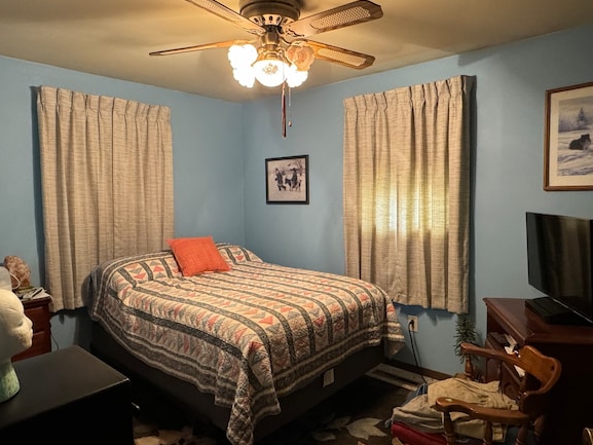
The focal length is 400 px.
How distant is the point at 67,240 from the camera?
3103 millimetres

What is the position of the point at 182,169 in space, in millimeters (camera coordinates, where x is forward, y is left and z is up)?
(3911, 1101, 517)

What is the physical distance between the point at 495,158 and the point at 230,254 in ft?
7.70

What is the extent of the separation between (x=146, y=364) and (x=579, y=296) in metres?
2.47

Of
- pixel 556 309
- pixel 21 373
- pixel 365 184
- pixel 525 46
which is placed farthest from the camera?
pixel 365 184

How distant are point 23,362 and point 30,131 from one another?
2.49m

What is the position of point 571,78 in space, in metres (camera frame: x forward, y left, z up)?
(2.41, -1.67, 0.87)

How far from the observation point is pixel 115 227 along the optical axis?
3.39m

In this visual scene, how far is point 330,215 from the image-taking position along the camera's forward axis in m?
3.72

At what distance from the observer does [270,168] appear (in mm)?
4179

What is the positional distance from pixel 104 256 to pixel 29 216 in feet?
1.99

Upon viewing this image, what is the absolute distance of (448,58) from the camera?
291 centimetres

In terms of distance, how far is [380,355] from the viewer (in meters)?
2.88

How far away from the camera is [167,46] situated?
266 centimetres

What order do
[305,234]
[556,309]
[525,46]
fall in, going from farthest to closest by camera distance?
[305,234] → [525,46] → [556,309]

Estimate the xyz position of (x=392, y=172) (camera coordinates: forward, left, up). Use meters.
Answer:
(3.16, -0.76, 0.40)

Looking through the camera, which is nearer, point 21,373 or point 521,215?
point 21,373

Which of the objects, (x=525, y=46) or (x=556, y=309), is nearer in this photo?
(x=556, y=309)

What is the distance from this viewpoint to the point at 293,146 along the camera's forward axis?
3.97 metres

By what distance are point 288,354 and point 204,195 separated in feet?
7.80

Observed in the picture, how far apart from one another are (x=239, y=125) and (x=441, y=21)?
259 cm

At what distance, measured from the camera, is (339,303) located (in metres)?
2.55

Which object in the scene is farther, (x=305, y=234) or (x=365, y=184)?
(x=305, y=234)
